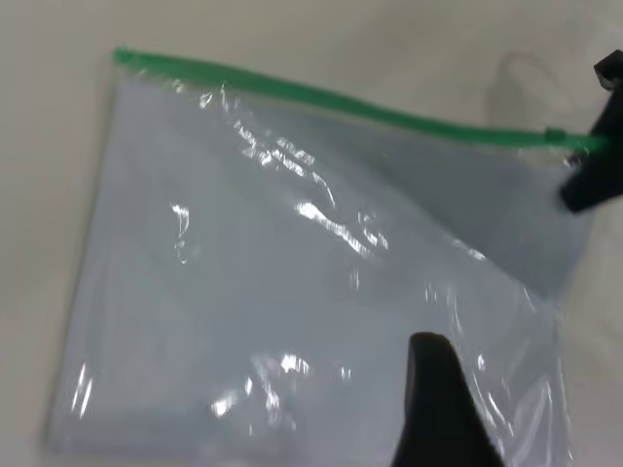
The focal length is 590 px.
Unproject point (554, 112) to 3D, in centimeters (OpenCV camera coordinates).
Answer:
(16.3, -8.9, 41.6)

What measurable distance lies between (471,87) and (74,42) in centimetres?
26.2

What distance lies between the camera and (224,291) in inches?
14.45

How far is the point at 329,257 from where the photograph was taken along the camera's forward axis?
1.266ft

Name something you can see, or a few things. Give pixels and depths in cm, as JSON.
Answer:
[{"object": "bag", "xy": [292, 292], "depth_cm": 37.6}, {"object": "zipper", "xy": [341, 96], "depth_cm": 39.9}]

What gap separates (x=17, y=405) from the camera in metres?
0.33

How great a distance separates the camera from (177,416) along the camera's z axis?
0.34 meters

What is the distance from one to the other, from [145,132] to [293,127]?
9.4cm

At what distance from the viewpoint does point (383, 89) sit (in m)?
0.40

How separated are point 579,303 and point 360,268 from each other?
5.57 inches

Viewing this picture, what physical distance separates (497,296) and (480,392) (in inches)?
2.56

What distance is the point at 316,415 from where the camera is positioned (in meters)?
0.36

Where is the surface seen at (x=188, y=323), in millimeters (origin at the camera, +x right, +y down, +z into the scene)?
(-77, 50, 357)

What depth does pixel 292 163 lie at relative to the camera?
393 mm

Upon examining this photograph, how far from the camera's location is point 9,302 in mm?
342
